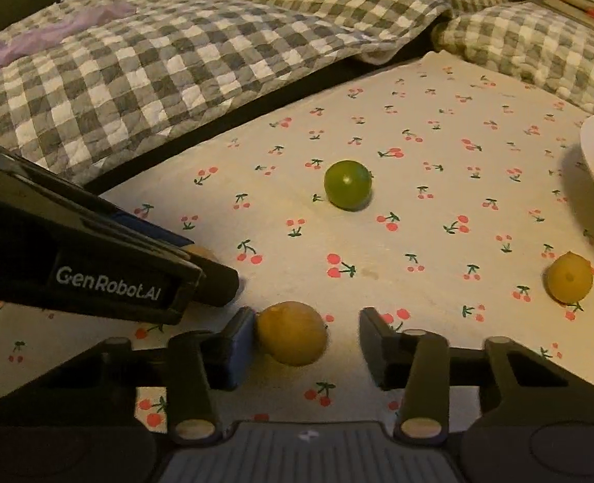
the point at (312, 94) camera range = 31.6cm
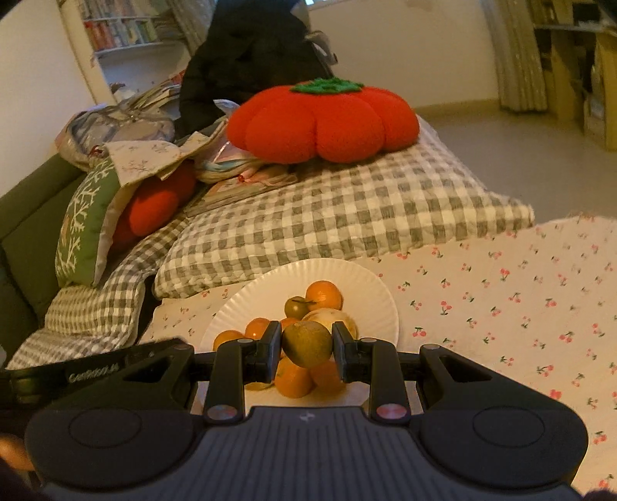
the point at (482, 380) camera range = 6.5cm
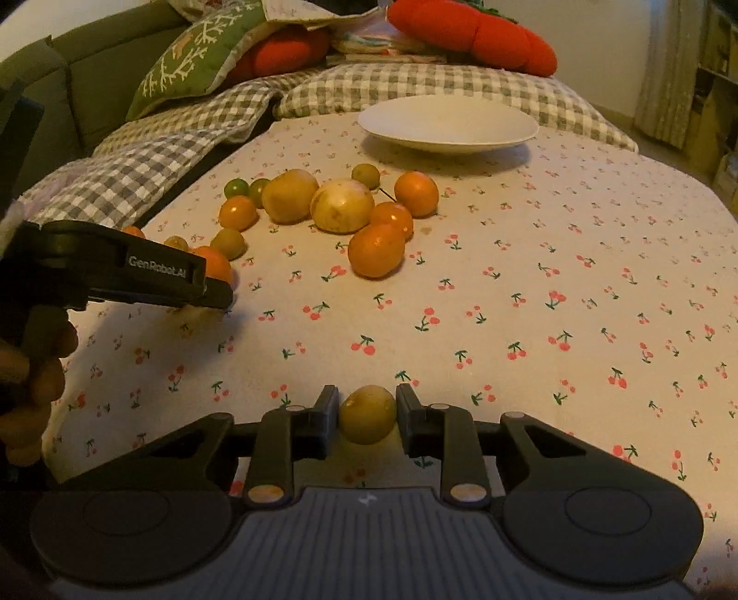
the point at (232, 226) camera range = 28.3cm
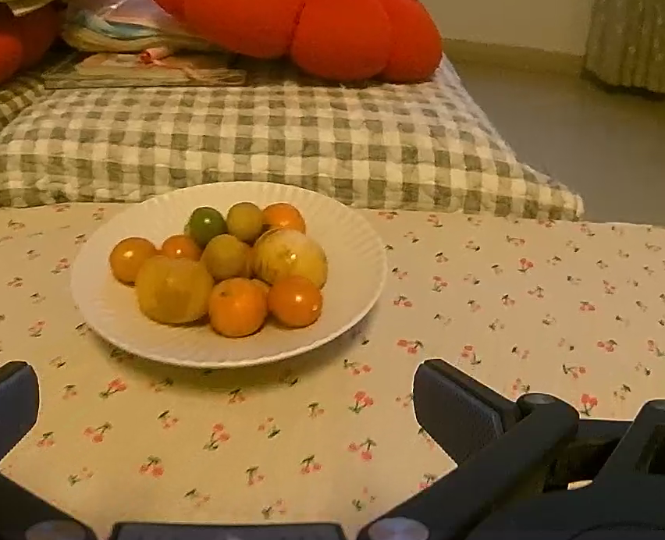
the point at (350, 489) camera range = 29.2cm
